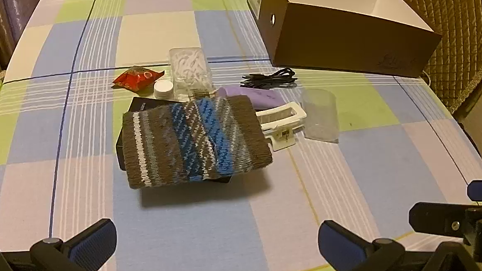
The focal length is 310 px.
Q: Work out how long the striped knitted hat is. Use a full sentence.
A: The estimated length of the striped knitted hat is 14.0 cm.
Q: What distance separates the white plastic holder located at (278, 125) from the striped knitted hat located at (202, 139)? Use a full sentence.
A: The actual distance between the white plastic holder located at (278, 125) and the striped knitted hat located at (202, 139) is close to 11.7 cm.
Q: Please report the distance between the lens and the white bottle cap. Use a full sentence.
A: Measured from the camera, the white bottle cap is 37.4 cm away.
